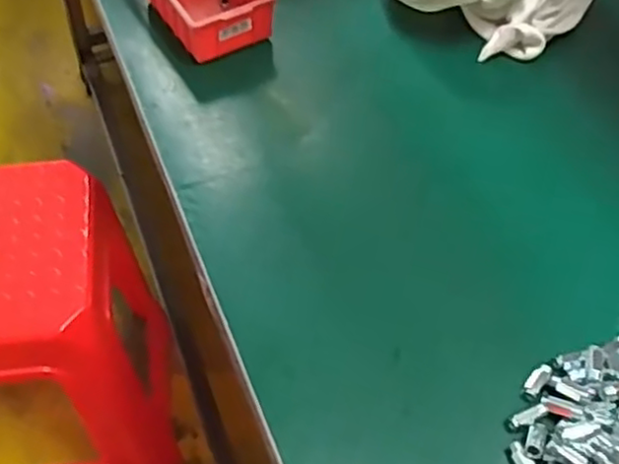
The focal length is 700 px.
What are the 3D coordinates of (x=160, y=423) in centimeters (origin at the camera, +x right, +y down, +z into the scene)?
(-25.1, 31.9, 115.1)

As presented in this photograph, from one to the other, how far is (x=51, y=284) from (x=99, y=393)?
17.5 centimetres

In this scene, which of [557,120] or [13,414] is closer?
[557,120]

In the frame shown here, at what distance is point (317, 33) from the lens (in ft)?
2.617

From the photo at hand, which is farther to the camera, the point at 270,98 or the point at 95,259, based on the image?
the point at 95,259

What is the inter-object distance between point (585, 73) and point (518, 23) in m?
0.083

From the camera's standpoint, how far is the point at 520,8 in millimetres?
734

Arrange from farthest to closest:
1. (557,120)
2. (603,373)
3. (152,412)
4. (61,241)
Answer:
1. (152,412)
2. (61,241)
3. (557,120)
4. (603,373)

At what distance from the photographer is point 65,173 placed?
0.982 meters

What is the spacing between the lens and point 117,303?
1.369 metres

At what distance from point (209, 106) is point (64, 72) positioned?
1.459 m

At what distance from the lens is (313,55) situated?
779 millimetres

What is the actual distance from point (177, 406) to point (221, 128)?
0.794 meters

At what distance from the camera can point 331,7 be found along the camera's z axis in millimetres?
813

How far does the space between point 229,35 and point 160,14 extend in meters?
0.107

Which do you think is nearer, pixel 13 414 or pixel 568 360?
pixel 568 360

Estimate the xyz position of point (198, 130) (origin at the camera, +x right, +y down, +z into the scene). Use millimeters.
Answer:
(-113, -102, 697)

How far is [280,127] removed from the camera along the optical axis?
2.392 ft

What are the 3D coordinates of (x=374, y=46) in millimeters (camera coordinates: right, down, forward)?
(68, -203, 780)

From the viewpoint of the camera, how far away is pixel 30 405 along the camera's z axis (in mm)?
1394

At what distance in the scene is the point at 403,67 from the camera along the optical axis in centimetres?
76.0

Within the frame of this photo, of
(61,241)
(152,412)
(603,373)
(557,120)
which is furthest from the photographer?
(152,412)

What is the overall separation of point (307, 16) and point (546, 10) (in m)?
0.253
